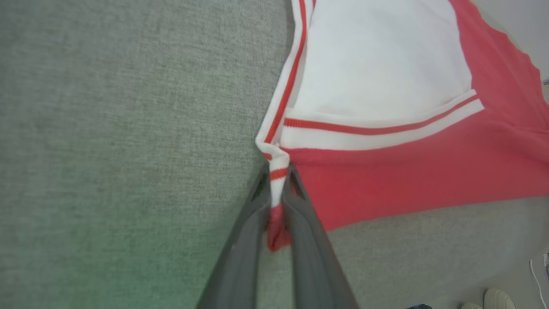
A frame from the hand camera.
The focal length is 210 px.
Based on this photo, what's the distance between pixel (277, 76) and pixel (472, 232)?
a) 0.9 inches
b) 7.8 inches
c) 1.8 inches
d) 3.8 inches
b)
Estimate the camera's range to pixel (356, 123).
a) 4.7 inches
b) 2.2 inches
a)
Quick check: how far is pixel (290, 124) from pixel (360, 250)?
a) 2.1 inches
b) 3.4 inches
b)
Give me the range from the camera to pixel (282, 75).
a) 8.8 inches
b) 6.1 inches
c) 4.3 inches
c)
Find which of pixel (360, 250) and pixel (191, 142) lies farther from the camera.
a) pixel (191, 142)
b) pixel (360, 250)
b)
